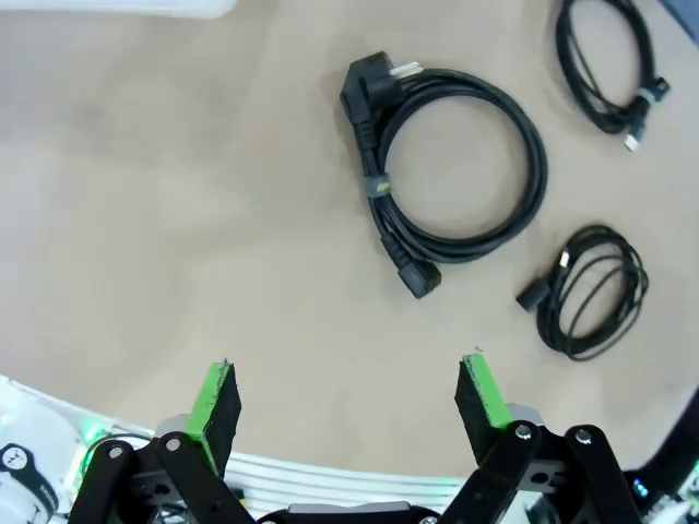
**Question:** Determine whether the power plug at (371, 87) is located at a distance greater than 40cm from the camera.
[a] No
[b] Yes
**Answer:** a

**Question:** I want the depth gap: how far behind the spot at pixel (56, 352) is the spot at pixel (664, 344)?
[a] 12.6cm
[b] 6.7cm
**Answer:** a

**Question:** camera to the spot at pixel (616, 412) distance pls
[a] 22.9cm
[b] 43.0cm
[c] 12.2cm
[d] 80.8cm
**Answer:** b

**Question:** Report the depth value at the spot at pixel (304, 204).
[a] 13.4cm
[b] 28.1cm
**Answer:** b

**Question:** Find which of the spot at pixel (27, 242) and the spot at pixel (622, 209) lies farther from the camera.
[a] the spot at pixel (622, 209)
[b] the spot at pixel (27, 242)
**Answer:** a

**Question:** What's the 3D distance the spot at pixel (664, 344) to the power plug at (371, 87)?
[a] 18.9cm
[b] 50.0cm
[c] 30.8cm
**Answer:** b

**Question:** The spot at pixel (56, 352) from the spot at pixel (622, 209), distance?
[a] 38.9cm
[b] 27.2cm
[c] 55.6cm
[d] 19.1cm
**Answer:** c

**Question:** Length of the straight line joining the spot at pixel (616, 412) and the spot at pixel (27, 242)?
[a] 69.2cm
[b] 33.1cm
[c] 144.6cm
[d] 302.2cm
**Answer:** a

